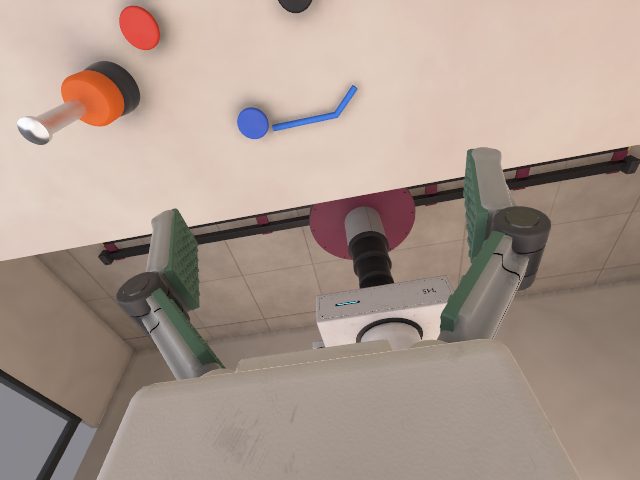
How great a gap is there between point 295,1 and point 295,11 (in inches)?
0.46

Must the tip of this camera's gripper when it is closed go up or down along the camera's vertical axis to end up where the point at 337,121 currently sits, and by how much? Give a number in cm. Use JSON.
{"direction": "up", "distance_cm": 20.3}

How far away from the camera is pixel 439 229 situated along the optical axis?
5.837ft

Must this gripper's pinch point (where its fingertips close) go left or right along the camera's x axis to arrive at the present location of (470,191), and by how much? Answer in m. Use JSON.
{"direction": "right", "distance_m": 0.059}

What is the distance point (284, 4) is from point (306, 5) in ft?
0.105

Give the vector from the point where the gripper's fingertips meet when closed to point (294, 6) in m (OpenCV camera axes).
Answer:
(-0.037, -0.321, 0.302)

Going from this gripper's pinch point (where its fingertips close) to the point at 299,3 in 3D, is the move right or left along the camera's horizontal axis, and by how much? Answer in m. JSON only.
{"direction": "left", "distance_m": 0.030}

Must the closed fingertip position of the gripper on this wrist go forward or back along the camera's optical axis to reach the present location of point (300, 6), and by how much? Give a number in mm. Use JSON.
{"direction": "forward", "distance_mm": 302}

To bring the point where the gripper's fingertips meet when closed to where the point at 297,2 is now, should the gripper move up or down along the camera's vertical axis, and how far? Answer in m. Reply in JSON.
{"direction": "up", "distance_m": 0.324}

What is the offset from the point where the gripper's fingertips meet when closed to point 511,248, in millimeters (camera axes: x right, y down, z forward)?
(59, 22, -60)

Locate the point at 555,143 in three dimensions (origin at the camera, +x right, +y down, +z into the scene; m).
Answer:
(0.472, -0.193, 0.631)

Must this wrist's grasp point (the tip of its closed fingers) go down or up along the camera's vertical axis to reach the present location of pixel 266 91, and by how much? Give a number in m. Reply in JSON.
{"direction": "up", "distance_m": 0.242}

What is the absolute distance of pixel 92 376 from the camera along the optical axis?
2.053 meters

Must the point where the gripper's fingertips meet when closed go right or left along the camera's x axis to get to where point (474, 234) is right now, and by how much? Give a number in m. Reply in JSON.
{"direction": "right", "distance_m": 0.055}

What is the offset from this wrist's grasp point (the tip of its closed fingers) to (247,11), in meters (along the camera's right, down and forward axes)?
(-0.111, -0.331, 0.326)

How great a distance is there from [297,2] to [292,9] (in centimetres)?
1.1

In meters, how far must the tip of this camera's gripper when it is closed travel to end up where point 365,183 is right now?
0.538

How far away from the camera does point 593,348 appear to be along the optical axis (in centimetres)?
180.8

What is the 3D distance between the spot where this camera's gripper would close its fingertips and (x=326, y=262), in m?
1.766

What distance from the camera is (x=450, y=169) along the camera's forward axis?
66.1 centimetres
